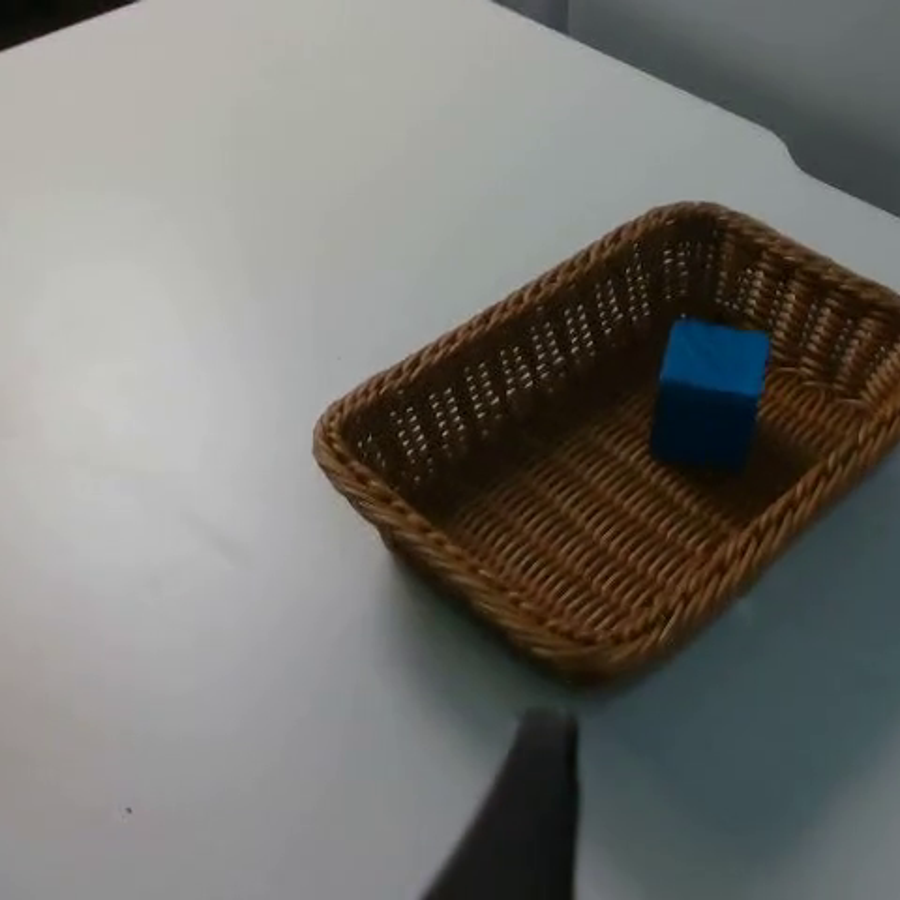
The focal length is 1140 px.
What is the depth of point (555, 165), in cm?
78.4
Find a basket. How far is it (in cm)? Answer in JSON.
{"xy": [488, 329], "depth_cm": 56.5}
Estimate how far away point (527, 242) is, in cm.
72.2
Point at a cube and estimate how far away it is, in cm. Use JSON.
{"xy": [711, 390], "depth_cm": 54.0}
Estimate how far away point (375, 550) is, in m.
0.548
